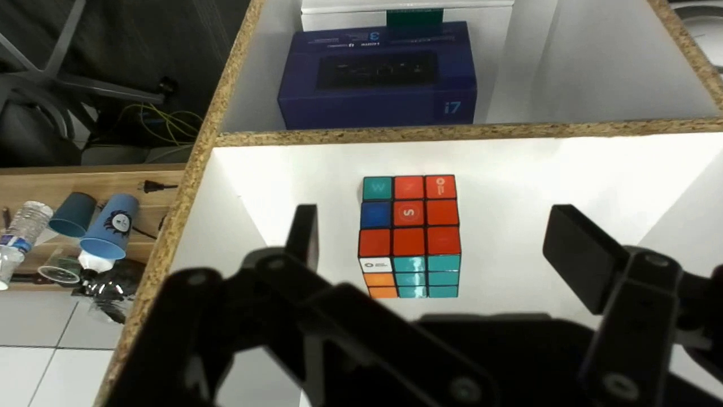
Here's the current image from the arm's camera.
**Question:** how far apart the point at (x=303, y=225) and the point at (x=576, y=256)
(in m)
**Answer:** Looks like 0.092 meters.

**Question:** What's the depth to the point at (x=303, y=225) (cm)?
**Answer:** Roughly 13.6 centimeters from the viewpoint.

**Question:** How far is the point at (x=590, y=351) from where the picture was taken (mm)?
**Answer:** The point at (x=590, y=351) sits about 74 millimeters away.

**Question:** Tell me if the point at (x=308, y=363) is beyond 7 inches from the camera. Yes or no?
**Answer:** No.

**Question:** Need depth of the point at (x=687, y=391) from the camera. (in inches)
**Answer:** It's about 3.0 inches away.

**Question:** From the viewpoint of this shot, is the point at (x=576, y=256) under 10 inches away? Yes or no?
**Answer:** Yes.

